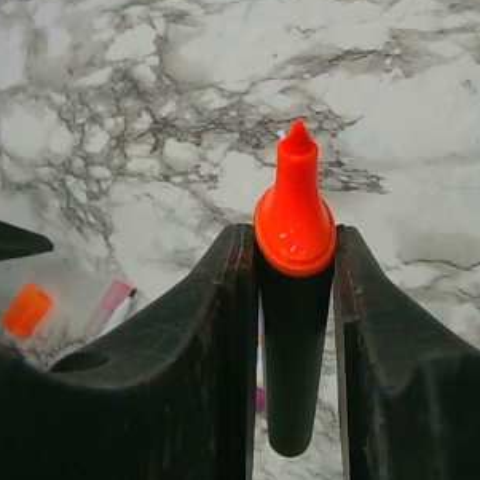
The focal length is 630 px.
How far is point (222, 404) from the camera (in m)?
0.10
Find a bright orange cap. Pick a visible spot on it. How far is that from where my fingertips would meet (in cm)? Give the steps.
Where the fingertips would meet: at (295, 242), depth: about 14.9 cm
Bright orange cap: at (34, 303), depth: about 43.8 cm
Forward = object depth - fingertip depth = 43.8 - 14.9 = 28.9 cm
Right of the fingertips: about -19.6 cm
Down from the fingertips: about 8.1 cm
Straight-line distance = sqrt(forward^2 + right^2 + down^2) = sqrt(28.9^2 + (-19.6)^2 + 8.1^2) = 35.8 cm
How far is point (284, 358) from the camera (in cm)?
14.5
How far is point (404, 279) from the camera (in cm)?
34.2
